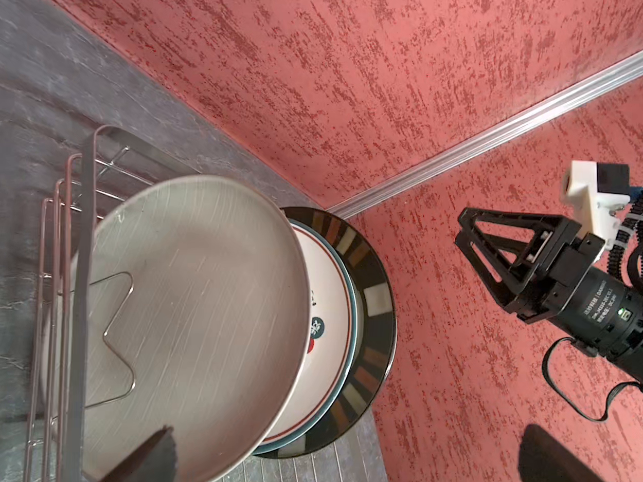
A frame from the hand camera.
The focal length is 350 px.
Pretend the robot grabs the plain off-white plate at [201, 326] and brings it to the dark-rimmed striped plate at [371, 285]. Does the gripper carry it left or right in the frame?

right

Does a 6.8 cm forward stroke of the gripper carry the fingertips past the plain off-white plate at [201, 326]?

no

